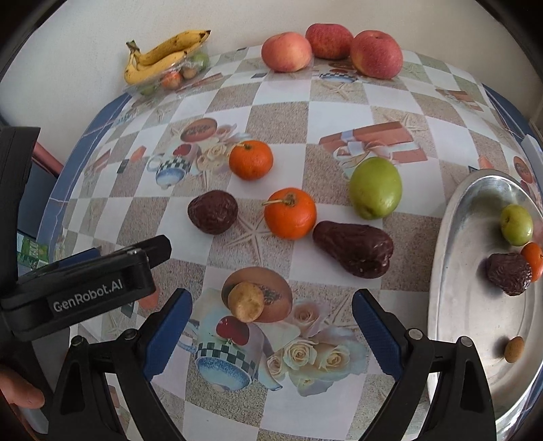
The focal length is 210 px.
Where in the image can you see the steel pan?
(451, 271)

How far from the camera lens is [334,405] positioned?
0.101 meters

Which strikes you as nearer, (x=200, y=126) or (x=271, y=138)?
(x=271, y=138)

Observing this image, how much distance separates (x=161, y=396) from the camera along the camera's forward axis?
12.3cm

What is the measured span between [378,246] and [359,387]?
97mm

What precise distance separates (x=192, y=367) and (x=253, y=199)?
14.5cm

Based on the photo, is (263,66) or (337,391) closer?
(337,391)

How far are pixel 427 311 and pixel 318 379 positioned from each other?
8.9 centimetres

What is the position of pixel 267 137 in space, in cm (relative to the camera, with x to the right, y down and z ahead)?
(-0.3, -9.2, 18.7)

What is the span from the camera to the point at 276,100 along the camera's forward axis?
0.654ft

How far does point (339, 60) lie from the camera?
8.97 inches

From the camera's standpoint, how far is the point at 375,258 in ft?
0.344

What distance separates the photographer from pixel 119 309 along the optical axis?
16.0 centimetres

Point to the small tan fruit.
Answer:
[245, 301]

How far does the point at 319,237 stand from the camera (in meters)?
0.131

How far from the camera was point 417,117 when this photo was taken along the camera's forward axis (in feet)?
0.501

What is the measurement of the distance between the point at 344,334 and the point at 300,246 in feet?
0.227

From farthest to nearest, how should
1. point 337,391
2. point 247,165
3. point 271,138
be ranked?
point 271,138 > point 247,165 > point 337,391

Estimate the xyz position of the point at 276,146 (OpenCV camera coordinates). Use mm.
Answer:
(5, -80, 181)
